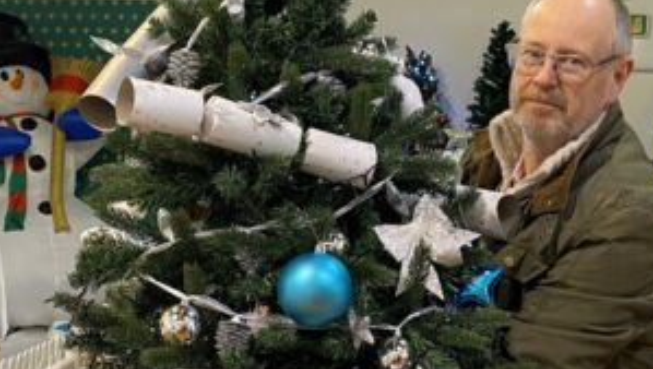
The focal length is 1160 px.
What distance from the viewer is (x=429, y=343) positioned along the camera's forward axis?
1422 millimetres

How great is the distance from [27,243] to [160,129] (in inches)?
271

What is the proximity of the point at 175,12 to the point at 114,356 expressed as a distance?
47cm

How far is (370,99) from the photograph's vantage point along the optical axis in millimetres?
1532

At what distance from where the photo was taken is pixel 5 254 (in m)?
7.99

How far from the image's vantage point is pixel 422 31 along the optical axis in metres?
9.77

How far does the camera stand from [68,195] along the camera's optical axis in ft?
27.0

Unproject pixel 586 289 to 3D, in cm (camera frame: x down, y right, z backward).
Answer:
(14, 33, -149)

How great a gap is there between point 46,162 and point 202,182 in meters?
6.80

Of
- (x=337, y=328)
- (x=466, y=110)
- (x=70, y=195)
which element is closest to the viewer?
(x=337, y=328)

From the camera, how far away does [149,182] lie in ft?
5.02

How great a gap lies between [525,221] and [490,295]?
0.43 ft

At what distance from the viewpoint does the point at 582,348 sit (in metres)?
1.46

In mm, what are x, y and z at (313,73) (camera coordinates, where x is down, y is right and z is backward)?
(-147, -17, -1551)

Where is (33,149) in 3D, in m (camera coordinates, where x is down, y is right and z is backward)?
(-0.24, -2.03, -8.05)

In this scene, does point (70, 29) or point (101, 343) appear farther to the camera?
point (70, 29)

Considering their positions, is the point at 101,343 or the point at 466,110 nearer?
the point at 101,343

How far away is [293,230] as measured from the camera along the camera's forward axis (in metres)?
1.46

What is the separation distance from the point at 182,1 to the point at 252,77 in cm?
16

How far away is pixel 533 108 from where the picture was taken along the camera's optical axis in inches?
63.2

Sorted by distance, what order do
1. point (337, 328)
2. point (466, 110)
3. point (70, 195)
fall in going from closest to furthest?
point (337, 328) → point (70, 195) → point (466, 110)

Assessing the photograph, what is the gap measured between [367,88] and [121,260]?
0.39m

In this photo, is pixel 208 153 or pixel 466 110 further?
pixel 466 110
